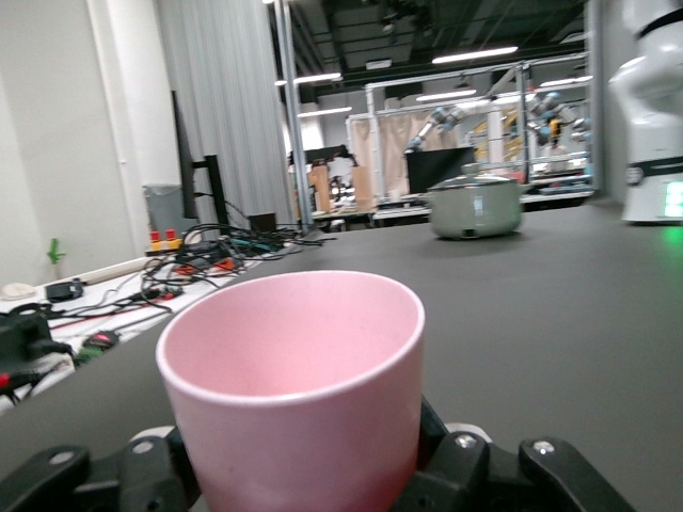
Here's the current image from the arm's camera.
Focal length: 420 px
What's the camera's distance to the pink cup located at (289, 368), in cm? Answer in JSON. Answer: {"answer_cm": 14.0}
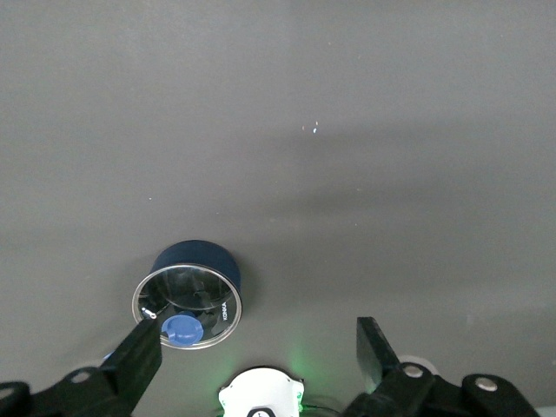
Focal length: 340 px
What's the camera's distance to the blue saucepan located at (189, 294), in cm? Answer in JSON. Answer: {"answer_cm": 54.1}
